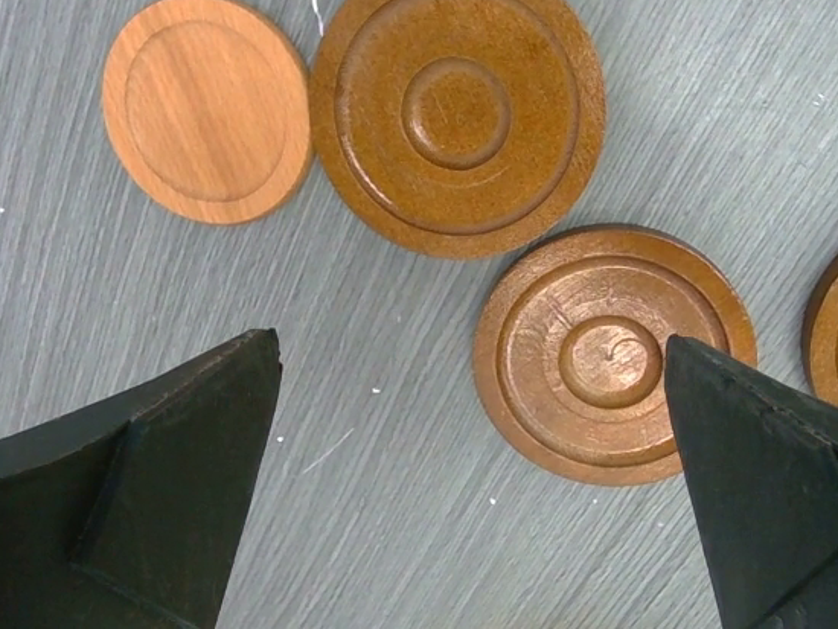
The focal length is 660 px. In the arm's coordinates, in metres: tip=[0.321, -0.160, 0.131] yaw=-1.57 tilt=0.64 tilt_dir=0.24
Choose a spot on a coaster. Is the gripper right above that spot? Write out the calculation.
Coaster: at (456, 73)
Spot straight below the gripper: (523, 245)
Error right in the picture ≈ -0.025 m
Error up in the picture ≈ 0.062 m
Picture right, in the arm's axes = (cos(yaw), sin(yaw)) = (cos(-1.57), sin(-1.57)) = (0.001, -1.000)
Picture up, in the arm's axes = (-sin(yaw), cos(yaw)) = (1.000, 0.001)
Move = error right * picture right + error up * picture up = -0.025 * (0.001, -1.000) + 0.062 * (1.000, 0.001) = (0.062, 0.025) m
New position = tip + move = (0.321, -0.160) + (0.062, 0.025) = (0.383, -0.135) m
Distance to move = sqrt(0.062^2 + 0.025^2) = 0.067 m
Lined up (within 0.02 m)? 0.067 >= 0.02, so no
